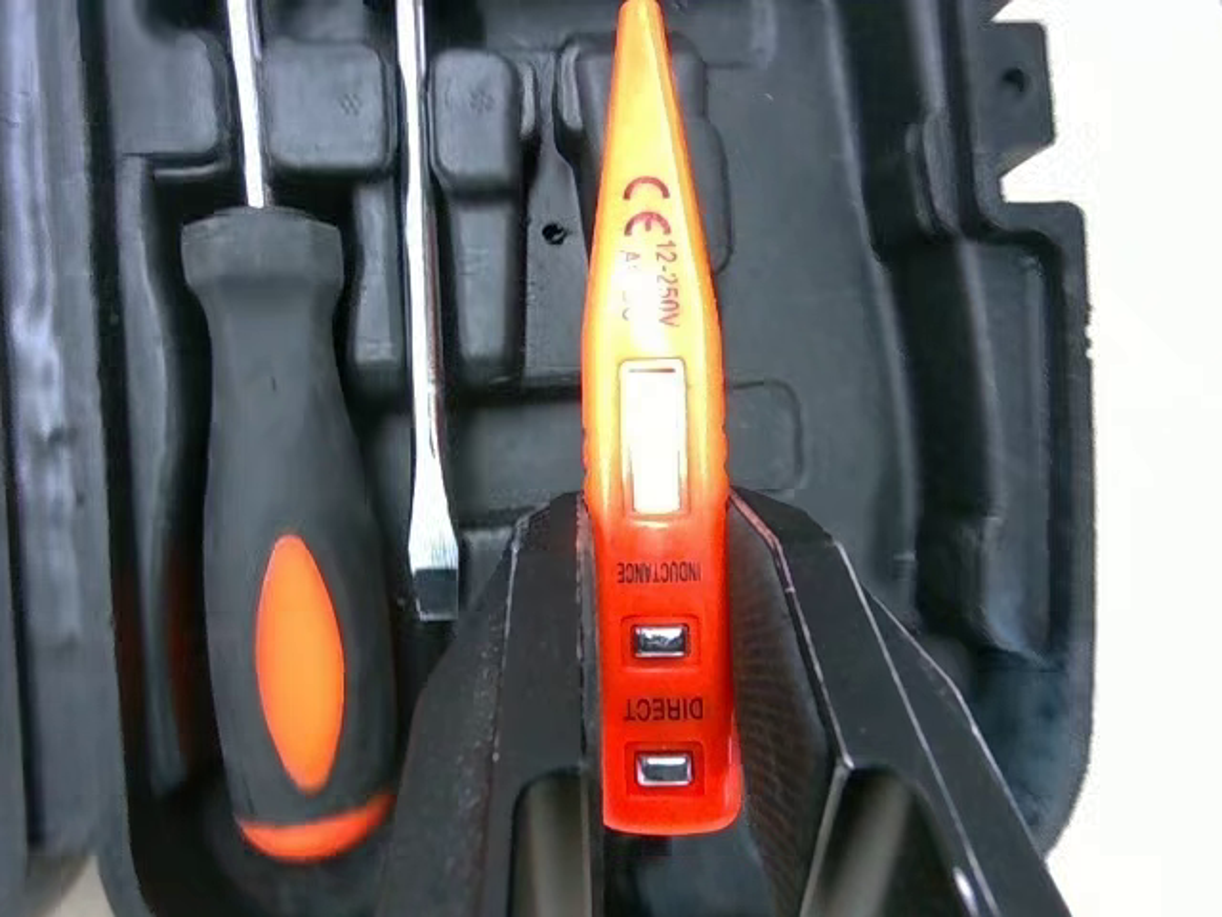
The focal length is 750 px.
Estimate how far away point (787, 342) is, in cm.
13.3
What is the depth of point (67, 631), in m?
0.099
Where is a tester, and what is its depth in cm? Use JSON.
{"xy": [652, 289], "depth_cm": 9.5}
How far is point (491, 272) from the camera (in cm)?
11.6
